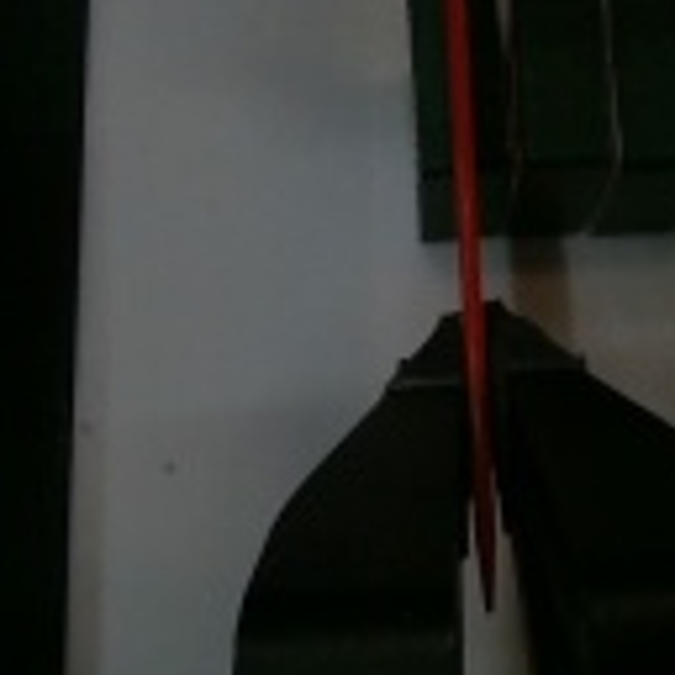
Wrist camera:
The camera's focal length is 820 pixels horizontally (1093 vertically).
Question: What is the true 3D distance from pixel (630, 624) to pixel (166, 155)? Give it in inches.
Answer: 6.0 inches

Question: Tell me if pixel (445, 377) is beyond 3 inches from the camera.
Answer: Yes

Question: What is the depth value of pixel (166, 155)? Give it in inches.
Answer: 7.8 inches

